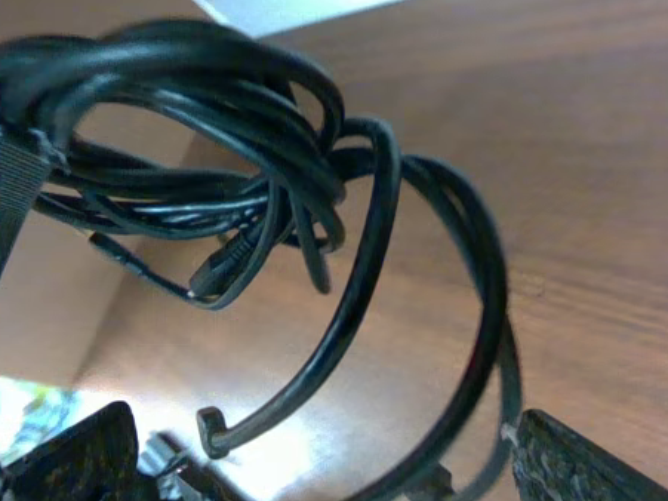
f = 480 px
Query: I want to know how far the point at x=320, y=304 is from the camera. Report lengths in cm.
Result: ~59.7 centimeters
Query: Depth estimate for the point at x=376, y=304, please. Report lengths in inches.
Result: ~21.4 inches
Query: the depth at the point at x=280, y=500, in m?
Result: ~0.519 meters
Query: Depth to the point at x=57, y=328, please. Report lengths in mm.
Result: ~902 millimeters
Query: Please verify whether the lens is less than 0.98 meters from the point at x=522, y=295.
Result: yep
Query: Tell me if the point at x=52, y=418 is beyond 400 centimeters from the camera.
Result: nope
